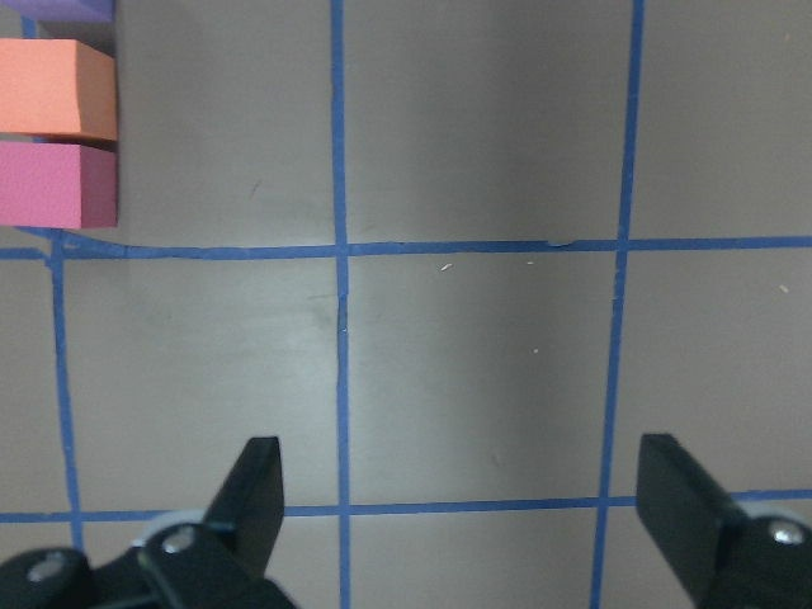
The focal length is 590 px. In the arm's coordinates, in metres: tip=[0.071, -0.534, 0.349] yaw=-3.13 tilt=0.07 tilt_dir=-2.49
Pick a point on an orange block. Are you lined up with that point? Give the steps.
Orange block: pixel (57, 83)
Spot straight below the gripper: (416, 280)
Offset right in the picture ≈ -0.248 m
Offset up in the picture ≈ 0.151 m
Picture right, in the arm's axes = (cos(yaw), sin(yaw)) = (cos(-3.13), sin(-3.13)) = (-1.000, -0.012)
Picture up, in the arm's axes = (-sin(yaw), cos(yaw)) = (0.012, -1.000)
Move = offset right × picture right + offset up × picture up = -0.248 × (-1.000, -0.012) + 0.151 × (0.012, -1.000) = (0.250, -0.148) m
New position = tip + move = (0.071, -0.534) + (0.250, -0.148) = (0.321, -0.682) m
Distance to move = √(0.250² + (-0.148)²) = 0.291 m
Lined up (within 0.02 m)? 0.291 ≥ 0.02, so no
